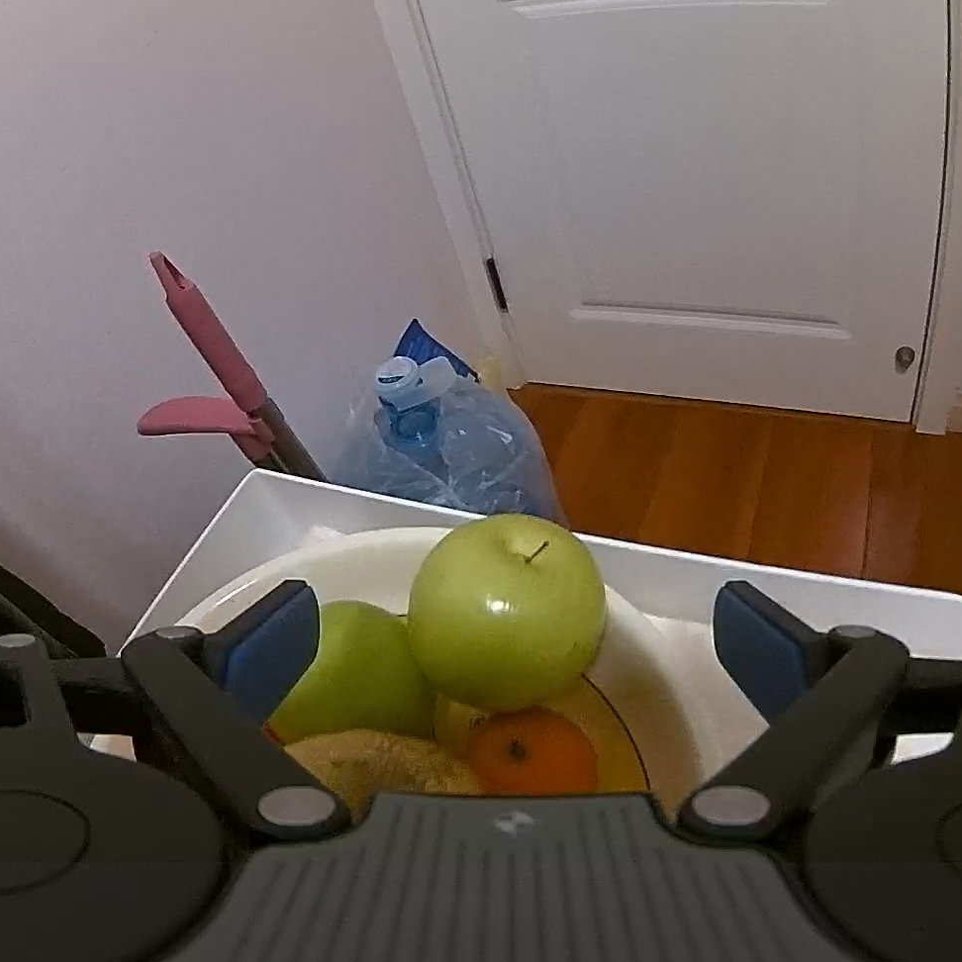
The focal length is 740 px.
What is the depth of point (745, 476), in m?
1.220
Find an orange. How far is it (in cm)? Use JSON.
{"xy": [520, 753], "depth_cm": 18.5}
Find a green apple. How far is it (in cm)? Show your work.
Position in the image: (509, 593)
Edge pixels: (408, 612), (605, 612)
Span in the image = 605 − 408 = 197 px
Physical span ≈ 5.3 cm
Depth = focal length × physical span ÷ span in the image = 740 × 5.3 ÷ 197 = 19.9 cm
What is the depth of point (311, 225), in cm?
97.6
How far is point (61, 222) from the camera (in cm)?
62.3
